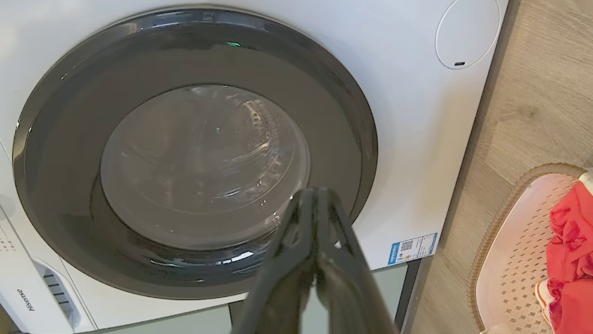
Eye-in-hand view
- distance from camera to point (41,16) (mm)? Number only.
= 394
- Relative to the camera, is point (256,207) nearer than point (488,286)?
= Nope.
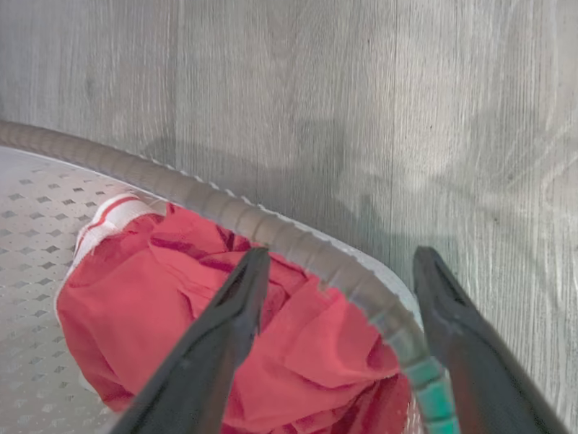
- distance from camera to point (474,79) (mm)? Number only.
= 212
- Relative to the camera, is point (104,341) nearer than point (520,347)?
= Nope.
